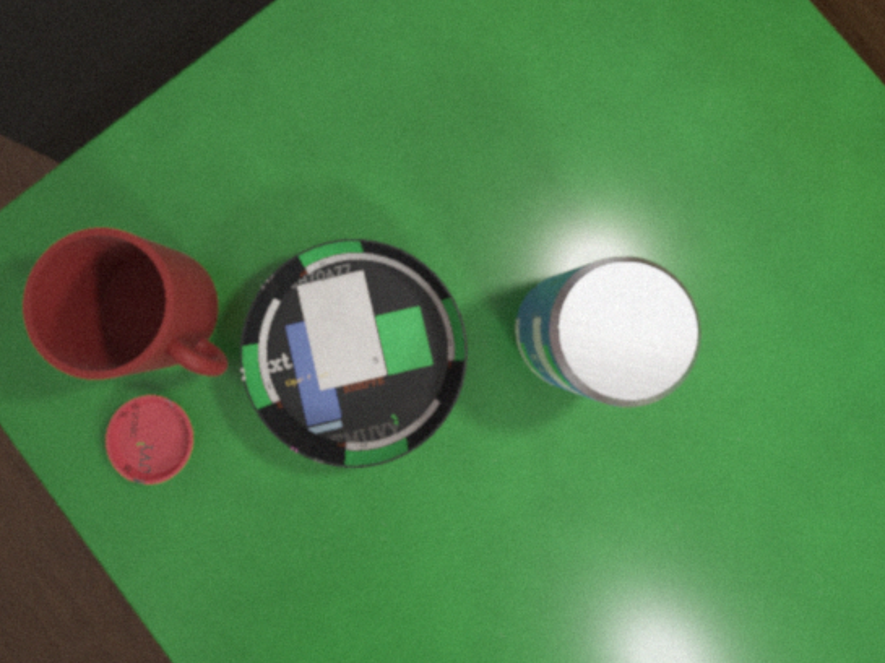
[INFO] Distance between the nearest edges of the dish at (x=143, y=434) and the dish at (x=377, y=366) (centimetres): 5.1 cm
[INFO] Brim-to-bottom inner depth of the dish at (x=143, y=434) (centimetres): 0.7 cm
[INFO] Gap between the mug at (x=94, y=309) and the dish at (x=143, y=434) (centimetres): 1.6 cm
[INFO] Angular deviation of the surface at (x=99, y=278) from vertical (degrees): 1 deg
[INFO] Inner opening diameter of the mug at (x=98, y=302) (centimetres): 7.1 cm
